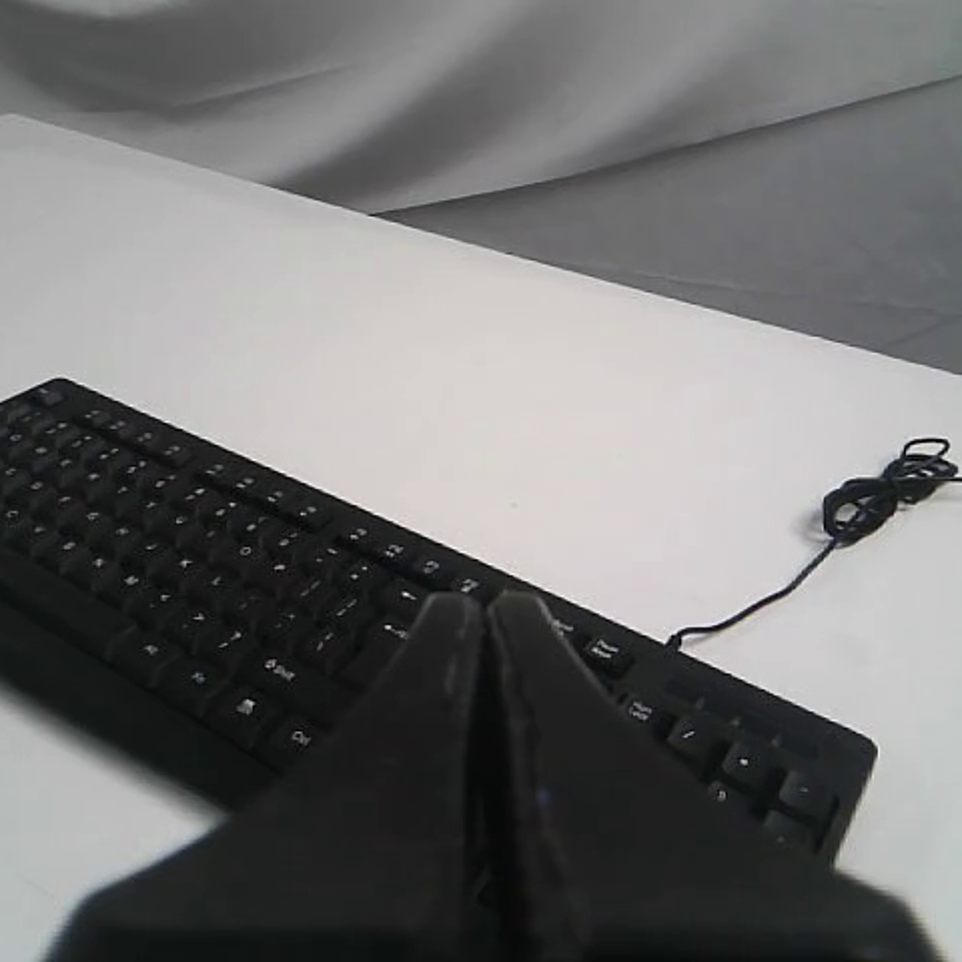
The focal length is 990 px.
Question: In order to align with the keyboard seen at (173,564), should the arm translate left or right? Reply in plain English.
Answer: Easy: left.

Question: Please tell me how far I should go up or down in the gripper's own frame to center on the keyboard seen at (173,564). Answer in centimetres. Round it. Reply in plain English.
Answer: It's 11 centimetres down in the gripper's frame.

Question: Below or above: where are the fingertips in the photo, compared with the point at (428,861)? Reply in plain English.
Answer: In the photo, the fingertips are above the point at (428,861).

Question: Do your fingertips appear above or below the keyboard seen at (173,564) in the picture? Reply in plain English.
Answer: In the picture, the fingertips are below the keyboard seen at (173,564).

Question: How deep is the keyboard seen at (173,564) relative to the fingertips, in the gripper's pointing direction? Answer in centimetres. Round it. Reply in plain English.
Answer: I'd say 25 centimetres.

